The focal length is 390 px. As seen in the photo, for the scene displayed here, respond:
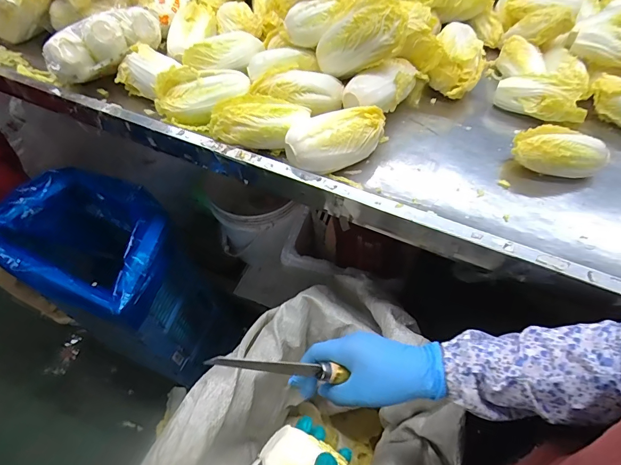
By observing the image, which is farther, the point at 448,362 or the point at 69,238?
the point at 69,238

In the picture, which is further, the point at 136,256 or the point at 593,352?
the point at 136,256

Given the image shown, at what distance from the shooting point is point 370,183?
1.711 feet

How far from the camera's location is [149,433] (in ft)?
3.689

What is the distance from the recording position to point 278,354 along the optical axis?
0.616m

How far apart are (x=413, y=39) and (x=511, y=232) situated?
0.306m

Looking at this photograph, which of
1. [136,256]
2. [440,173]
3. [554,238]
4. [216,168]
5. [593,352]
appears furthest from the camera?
[136,256]

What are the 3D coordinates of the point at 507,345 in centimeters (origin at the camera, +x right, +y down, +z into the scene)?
(18.8, 10.8, 36.8)

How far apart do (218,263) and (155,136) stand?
65.4cm

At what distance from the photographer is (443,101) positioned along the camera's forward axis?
62.0cm

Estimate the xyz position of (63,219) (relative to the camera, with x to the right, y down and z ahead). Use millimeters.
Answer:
(-576, -29, 899)

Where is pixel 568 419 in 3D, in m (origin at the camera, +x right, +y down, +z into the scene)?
(0.232, 0.168, 0.347)

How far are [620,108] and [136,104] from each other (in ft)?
2.443

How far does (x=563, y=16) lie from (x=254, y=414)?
779 mm

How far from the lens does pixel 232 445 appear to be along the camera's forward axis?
0.578 m

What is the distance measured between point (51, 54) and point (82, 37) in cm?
5.5

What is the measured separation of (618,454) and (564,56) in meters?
0.578

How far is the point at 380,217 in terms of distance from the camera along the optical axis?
0.471 metres

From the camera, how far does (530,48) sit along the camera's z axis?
0.605 meters

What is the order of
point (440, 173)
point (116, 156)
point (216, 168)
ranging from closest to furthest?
point (440, 173), point (216, 168), point (116, 156)

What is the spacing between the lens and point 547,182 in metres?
0.516

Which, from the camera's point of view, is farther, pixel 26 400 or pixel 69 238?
pixel 26 400

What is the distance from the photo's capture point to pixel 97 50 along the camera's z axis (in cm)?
63.0
